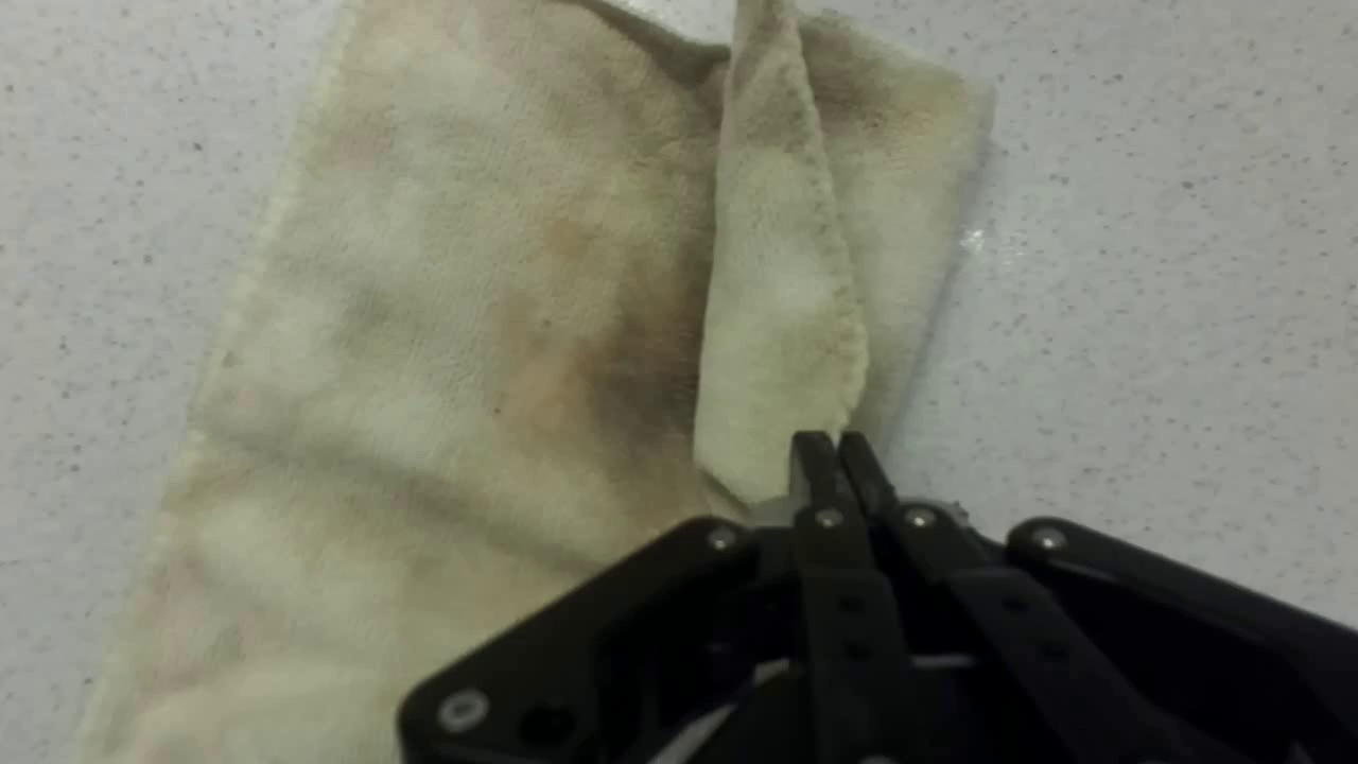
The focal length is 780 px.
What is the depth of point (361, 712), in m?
0.22
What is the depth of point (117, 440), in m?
0.22
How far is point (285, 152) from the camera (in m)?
0.22
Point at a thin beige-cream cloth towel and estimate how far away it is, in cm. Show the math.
Pixel: (591, 279)
Opposite edges: (229, 303), (753, 501)
Span in the image = sqrt((753 - 229)^2 + (501 - 303)^2) = 560 px
Actual span ≈ 15.6 cm
Depth = focal length * actual span / span in the image = 780 * 15.6 / 560 = 21.7 cm
